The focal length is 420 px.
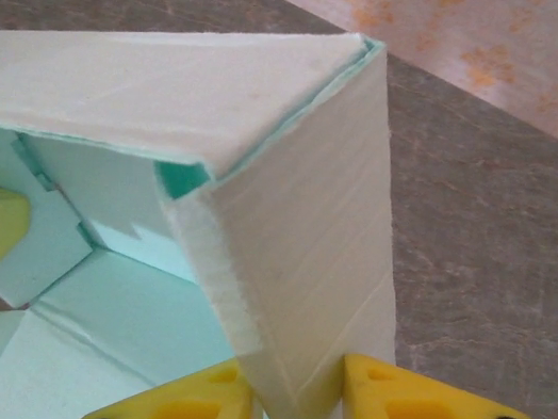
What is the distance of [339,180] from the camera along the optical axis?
0.071m

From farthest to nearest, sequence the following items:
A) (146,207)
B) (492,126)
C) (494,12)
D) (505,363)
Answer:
1. (492,126)
2. (494,12)
3. (505,363)
4. (146,207)

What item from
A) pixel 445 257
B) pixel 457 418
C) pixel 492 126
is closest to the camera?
pixel 457 418

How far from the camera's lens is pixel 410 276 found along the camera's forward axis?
13.35 inches

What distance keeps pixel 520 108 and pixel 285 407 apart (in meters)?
0.470

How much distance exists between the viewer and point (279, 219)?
6.0 cm

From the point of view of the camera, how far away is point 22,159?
0.534 feet

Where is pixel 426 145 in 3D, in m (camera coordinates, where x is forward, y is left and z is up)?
(0.410, -0.148, 0.064)

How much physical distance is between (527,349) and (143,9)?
49.5 cm

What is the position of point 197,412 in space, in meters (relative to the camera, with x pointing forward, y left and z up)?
(0.072, 0.014, -0.035)

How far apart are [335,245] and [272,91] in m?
0.030

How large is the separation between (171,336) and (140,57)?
12.5 centimetres

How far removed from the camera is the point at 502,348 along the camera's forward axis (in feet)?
1.043

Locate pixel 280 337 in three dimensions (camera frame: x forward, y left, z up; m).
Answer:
(0.067, 0.000, -0.021)

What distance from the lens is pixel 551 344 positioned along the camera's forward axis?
0.323 metres

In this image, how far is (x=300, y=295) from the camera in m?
0.069

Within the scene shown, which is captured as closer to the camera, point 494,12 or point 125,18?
point 494,12

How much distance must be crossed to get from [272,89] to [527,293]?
1.195 ft

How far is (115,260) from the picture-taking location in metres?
0.200

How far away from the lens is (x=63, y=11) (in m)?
0.441

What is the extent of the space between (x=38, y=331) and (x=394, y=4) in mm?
426

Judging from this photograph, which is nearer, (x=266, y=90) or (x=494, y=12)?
(x=266, y=90)
